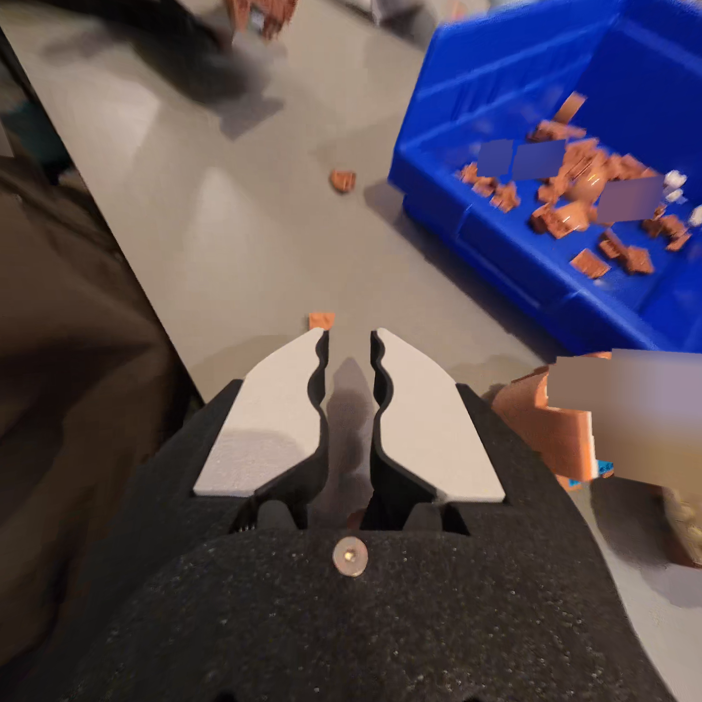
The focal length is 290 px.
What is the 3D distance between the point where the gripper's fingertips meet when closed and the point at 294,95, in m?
0.276

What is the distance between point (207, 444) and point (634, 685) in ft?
0.277

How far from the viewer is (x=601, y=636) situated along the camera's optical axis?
1.77 inches

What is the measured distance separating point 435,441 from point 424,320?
133 mm

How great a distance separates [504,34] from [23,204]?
11.54 inches

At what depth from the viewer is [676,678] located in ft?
0.453

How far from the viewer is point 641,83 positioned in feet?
0.917

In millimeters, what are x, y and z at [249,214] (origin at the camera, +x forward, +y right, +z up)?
(212, -73, 98)

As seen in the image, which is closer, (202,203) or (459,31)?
(459,31)

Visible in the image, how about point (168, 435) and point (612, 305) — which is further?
point (168, 435)

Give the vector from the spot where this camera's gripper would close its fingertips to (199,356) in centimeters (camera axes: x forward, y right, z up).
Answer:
(2.1, -8.4, -1.2)

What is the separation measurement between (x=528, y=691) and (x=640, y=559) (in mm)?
190

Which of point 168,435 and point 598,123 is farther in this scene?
point 598,123

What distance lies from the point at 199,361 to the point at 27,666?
0.200m

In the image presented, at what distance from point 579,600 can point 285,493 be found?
0.057 metres

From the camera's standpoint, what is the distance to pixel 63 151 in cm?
32.9

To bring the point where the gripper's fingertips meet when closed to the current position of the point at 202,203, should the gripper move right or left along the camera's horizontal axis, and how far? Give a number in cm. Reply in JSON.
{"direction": "left", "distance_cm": 10.6}

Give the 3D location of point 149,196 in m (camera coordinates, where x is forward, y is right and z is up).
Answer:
(0.205, -0.140, 0.108)

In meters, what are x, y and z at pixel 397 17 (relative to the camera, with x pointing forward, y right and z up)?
(0.384, 0.061, 0.434)

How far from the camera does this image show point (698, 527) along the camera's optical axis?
126 mm

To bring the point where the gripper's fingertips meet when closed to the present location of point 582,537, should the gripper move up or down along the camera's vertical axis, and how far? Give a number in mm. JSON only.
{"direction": "down", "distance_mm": 45}

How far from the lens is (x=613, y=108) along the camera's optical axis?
0.987 ft

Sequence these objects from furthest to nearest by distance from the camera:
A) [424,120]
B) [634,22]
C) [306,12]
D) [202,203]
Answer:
[306,12] → [634,22] → [202,203] → [424,120]

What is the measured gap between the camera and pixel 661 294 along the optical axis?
0.220m

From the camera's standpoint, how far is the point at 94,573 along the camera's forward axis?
0.050 meters

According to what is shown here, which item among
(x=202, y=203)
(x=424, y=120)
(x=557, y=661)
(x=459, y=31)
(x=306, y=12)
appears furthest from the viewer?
(x=306, y=12)

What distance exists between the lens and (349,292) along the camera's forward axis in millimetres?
198
